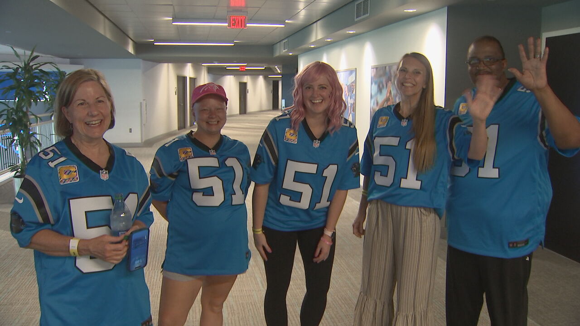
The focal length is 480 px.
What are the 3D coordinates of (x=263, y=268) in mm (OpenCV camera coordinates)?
(-249, 973, 4430)

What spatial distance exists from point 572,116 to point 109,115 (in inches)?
76.0

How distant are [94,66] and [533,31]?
1234 centimetres

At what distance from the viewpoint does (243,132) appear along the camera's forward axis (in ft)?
61.6

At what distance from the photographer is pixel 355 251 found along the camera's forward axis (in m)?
4.92

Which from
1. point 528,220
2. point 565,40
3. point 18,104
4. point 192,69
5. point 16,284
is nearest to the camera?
point 528,220

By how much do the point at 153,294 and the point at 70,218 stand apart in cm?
225

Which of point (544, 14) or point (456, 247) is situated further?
point (544, 14)

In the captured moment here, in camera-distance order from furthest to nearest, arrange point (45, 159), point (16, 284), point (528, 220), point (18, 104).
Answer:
1. point (18, 104)
2. point (16, 284)
3. point (528, 220)
4. point (45, 159)

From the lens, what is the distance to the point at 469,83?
5.64m

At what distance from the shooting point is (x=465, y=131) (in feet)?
7.47

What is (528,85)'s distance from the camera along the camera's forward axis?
2033mm

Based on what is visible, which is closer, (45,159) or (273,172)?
(45,159)

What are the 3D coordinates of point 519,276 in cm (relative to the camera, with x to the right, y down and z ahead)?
(108, 54, 226)

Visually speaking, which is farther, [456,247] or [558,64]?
[558,64]

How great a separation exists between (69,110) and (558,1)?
523 cm

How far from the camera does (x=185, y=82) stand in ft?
71.8

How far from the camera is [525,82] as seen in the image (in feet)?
6.65

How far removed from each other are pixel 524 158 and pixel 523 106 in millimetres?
243

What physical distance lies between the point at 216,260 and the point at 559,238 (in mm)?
4060

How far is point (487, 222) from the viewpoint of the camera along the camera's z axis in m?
2.28

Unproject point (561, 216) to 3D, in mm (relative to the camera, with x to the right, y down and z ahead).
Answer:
(2804, 554, 4949)

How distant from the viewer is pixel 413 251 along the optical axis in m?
2.31
